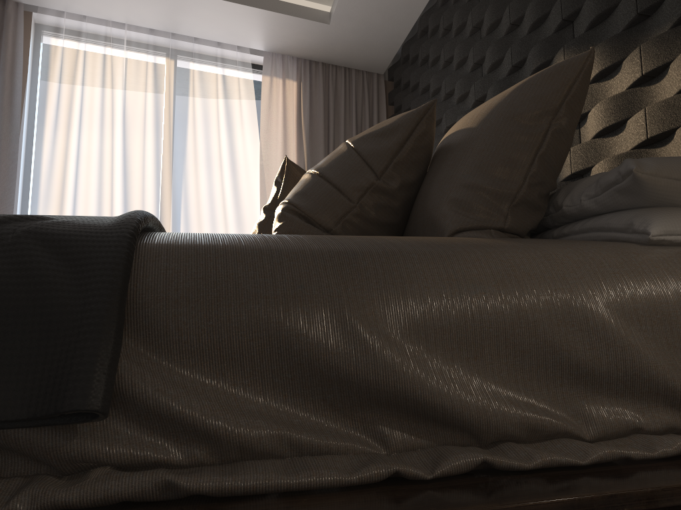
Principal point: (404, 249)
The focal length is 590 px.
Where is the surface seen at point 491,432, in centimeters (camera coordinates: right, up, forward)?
(11, -24, 76)

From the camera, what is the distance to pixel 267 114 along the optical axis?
423 cm

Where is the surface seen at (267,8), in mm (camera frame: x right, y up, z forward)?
(-881, 1540, 3746)

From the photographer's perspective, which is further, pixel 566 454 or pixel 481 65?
pixel 481 65

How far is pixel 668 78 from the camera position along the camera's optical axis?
170 centimetres

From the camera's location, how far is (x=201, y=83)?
4.09 meters

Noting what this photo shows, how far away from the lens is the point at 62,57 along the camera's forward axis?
369cm

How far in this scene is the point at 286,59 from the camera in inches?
171

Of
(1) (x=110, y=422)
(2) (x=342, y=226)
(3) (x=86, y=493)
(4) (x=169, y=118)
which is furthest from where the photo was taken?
(4) (x=169, y=118)

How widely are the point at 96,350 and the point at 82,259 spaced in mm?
122

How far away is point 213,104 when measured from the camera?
407 cm

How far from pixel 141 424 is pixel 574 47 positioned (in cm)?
197

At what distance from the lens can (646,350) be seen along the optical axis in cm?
85

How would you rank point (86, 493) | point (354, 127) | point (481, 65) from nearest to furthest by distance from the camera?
point (86, 493) < point (481, 65) < point (354, 127)

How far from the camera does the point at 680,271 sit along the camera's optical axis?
3.13 ft

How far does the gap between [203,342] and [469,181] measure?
79cm

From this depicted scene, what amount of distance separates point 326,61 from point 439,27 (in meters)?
1.22

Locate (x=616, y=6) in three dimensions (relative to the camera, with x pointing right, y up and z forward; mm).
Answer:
(699, 802, 1934)

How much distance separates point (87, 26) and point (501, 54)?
2.77 m

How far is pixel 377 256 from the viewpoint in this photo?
0.83 metres

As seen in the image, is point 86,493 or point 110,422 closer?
point 86,493

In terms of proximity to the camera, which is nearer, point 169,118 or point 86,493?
point 86,493

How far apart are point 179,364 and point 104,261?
15 cm
